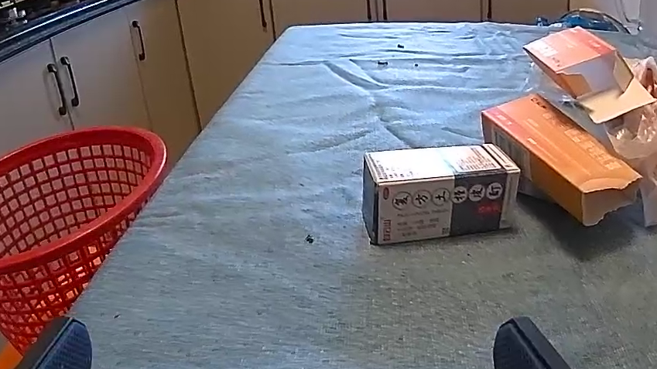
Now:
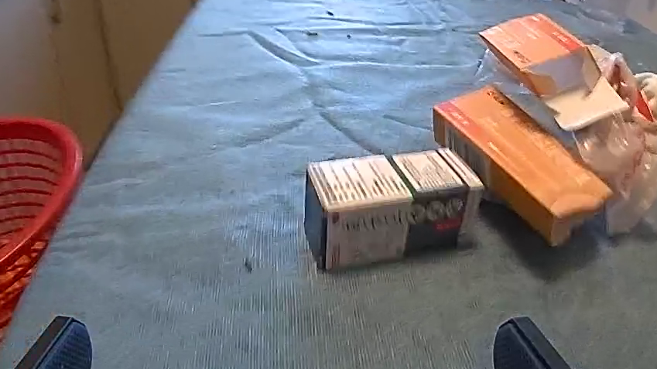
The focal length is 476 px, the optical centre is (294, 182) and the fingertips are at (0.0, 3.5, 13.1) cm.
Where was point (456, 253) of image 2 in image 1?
[498, 236]
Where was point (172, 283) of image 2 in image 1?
[241, 252]
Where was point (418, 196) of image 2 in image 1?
[460, 177]
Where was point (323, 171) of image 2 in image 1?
[377, 157]
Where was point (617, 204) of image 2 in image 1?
[650, 193]
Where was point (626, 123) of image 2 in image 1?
[656, 117]
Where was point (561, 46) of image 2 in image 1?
[594, 51]
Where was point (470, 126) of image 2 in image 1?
[512, 125]
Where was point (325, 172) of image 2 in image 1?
[379, 158]
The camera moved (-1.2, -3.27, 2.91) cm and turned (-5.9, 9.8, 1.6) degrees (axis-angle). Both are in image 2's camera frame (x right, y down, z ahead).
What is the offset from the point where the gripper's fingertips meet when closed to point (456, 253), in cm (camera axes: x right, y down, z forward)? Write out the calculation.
Same point in image 1: (498, 236)
Lens distortion: large, but it mostly cancels out here
Without the rotation = (498, 236) rotated by (5.9, -9.8, -1.6) degrees = (407, 181)
Parallax in y = 181 - 253 = -72 px
Pixels from centre = 181 - 182 = -1 px
Depth = (focal length * move down - pixels from centre * move ahead) / parallax = (476 * (-3.27) - (-1) * 2.91) / (-72) = (-1556.52 - (-2.91)) / (-72) = -1553.61 / (-72) = 21.6 cm
Right of the camera ~ 7.8 cm
Down from the camera ~ 3.4 cm
Offset = (right, down, depth) - fingertips = (7.8, 3.4, 21.6) - (0.0, 3.5, 13.1) = (7.8, -0.1, 8.5) cm
Between the fingers? no
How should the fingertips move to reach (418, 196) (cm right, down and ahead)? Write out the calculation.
Same point in image 1: (460, 177)
Lens distortion: small
Without the rotation = (460, 177) rotated by (5.9, -9.8, -1.6) degrees = (373, 126)
Parallax in y = 126 - 196 = -70 px
Pixels from centre = 126 - 182 = -56 px
Depth = (focal length * move down - pixels from centre * move ahead) / parallax = (476 * (-3.27) - (-56) * 2.91) / (-70) = (-1556.52 - (-162.96)) / (-70) = -1393.56 / (-70) = 19.9 cm
Right of the camera = (x - centre x) * depth / focal length = (418 - 294) * 19.9 / 476 = 5.2 cm
Down from the camera = (y - centre y) * depth / focal length = (196 - 182) * 19.9 / 476 = 0.6 cm
Offset = (right, down, depth) - fingertips = (5.2, 0.6, 19.9) - (0.0, 3.5, 13.1) = (5.2, -2.9, 6.8) cm
Between the fingers? no
